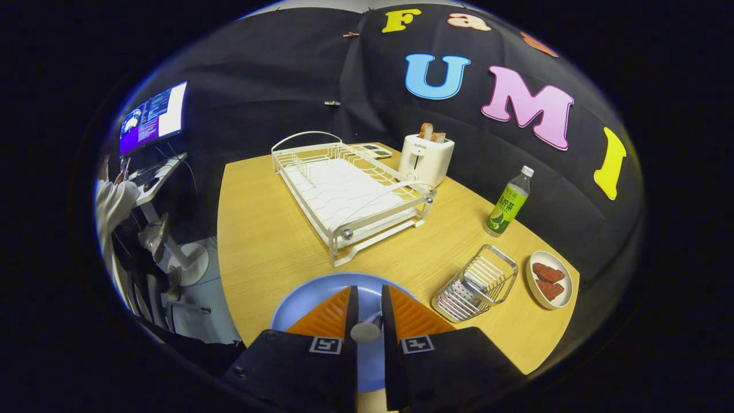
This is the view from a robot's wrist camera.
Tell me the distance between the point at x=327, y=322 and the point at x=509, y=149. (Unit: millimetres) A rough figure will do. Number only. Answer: 733
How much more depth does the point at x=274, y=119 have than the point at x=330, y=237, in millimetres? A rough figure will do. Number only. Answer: 507
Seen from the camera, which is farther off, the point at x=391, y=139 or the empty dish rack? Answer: point at x=391, y=139
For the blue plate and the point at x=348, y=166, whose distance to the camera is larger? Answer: point at x=348, y=166
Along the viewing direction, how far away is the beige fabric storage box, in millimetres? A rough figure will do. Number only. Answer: not in view
